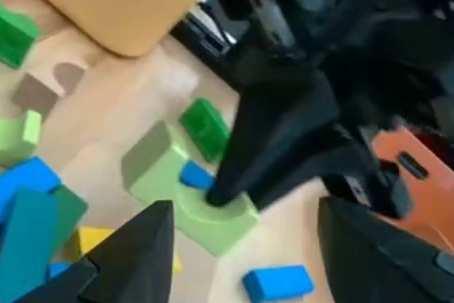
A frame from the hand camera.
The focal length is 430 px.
**Question:** Suppose the yellow-green block at pixel (x=215, y=226) slid a tiny bit left within the picture. Would its on-screen distance from the green block at pixel (x=2, y=31) grow?
**Answer:** no

**Question:** From the camera's view, is it untrue that the green block at pixel (x=2, y=31) is not to the right of the yellow-green block at pixel (x=215, y=226)?
**Answer:** no

**Question:** To make 'the yellow-green block at pixel (x=215, y=226) is ___ the camera than the green block at pixel (x=2, y=31)' true, which would you put in the blank, farther from or closer to?
**Answer:** closer to

**Question:** If this scene were split into depth-ordered layers for compositing, would the layer for the green block at pixel (x=2, y=31) sit below the layer for the yellow-green block at pixel (x=215, y=226)?
**Answer:** yes

**Question:** If you slide a sheet of paper down over the printed photo from its top edge, which of the yellow-green block at pixel (x=215, y=226) or the green block at pixel (x=2, y=31) gets hidden first?
**Answer:** the green block

